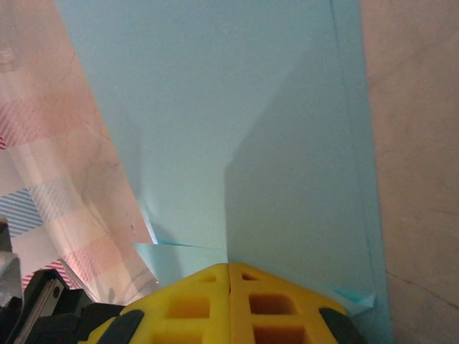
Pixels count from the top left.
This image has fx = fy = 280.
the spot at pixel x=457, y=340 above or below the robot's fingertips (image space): below
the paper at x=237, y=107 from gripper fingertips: 5.7 centimeters
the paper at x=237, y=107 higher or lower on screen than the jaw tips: higher
